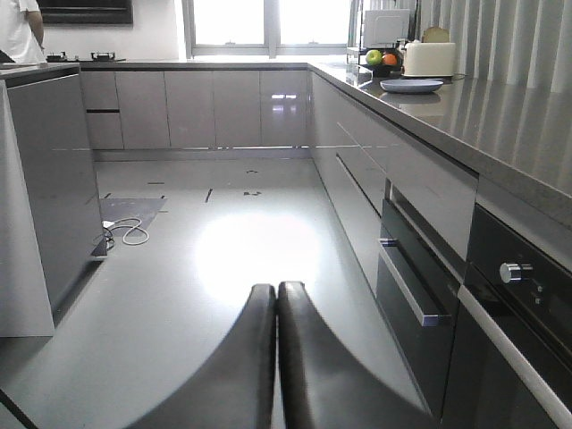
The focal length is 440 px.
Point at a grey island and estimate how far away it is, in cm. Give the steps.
Pixel: (54, 180)
Edge pixels: (52, 64), (52, 333)
Size in the image = 333 - 64 = 269 px
Real size ≈ 98.9 cm
Distance from the camera = focal length * real size / size in the image = 440 * 98.9 / 269 = 161.8 cm
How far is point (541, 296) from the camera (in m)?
0.65
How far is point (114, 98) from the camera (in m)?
3.76
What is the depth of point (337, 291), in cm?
185.9
